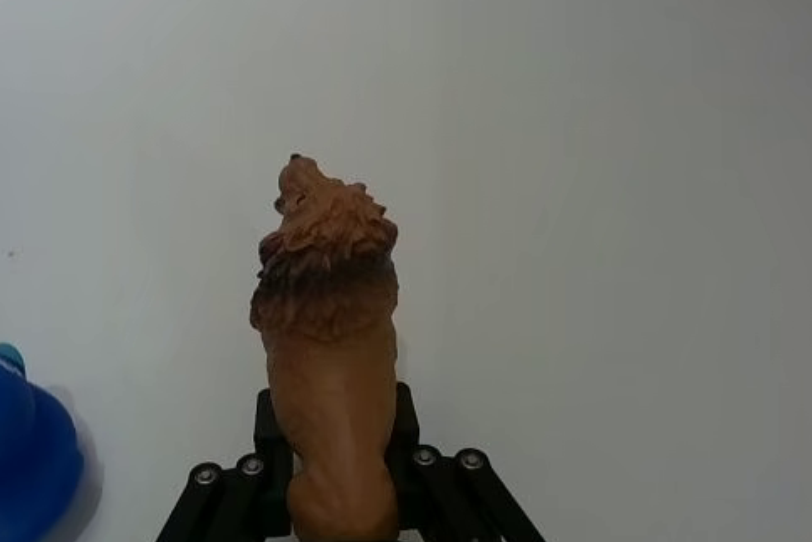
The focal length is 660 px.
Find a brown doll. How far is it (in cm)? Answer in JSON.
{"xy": [326, 294], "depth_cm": 14.6}
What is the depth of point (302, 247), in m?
0.146
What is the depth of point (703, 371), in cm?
21.0
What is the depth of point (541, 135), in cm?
26.0
